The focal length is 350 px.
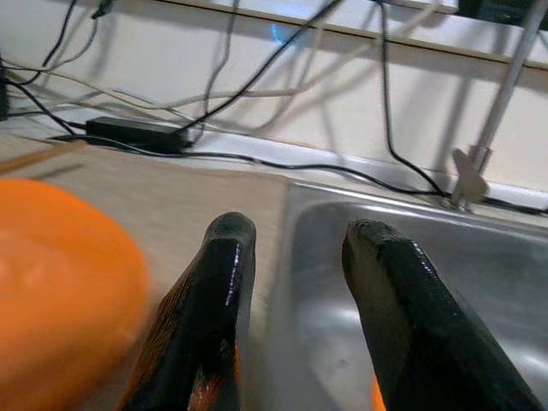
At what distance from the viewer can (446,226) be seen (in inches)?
17.74

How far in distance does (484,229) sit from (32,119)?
65.9 centimetres

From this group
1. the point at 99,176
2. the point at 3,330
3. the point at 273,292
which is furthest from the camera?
the point at 99,176

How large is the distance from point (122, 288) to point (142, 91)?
0.422 meters

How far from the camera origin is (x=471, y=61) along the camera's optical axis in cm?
47.3

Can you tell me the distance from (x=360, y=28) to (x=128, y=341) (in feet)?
1.476

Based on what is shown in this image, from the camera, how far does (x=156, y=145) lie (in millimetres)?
481

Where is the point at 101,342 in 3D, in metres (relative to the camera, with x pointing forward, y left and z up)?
(0.142, 0.071, -0.058)

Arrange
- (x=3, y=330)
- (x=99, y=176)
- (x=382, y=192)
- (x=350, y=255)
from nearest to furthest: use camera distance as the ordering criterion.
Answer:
(x=350, y=255), (x=3, y=330), (x=99, y=176), (x=382, y=192)

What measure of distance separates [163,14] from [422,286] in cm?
54.4

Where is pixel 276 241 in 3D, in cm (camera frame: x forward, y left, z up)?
(28.1, -0.2, -3.2)

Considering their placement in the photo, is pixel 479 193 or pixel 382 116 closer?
pixel 479 193

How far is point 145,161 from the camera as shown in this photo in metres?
0.425

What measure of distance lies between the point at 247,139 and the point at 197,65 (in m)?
0.130

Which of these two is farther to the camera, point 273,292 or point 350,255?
point 273,292

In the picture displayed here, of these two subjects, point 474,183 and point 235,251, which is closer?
point 235,251

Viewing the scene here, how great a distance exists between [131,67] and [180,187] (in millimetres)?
264

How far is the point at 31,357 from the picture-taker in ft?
0.431

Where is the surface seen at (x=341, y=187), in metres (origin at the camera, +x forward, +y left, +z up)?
(0.486, -0.096, 0.021)

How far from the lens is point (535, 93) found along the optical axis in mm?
479

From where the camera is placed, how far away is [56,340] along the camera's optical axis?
0.140 m

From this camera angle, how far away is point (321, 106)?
1.684 ft

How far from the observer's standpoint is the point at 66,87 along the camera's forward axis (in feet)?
1.730
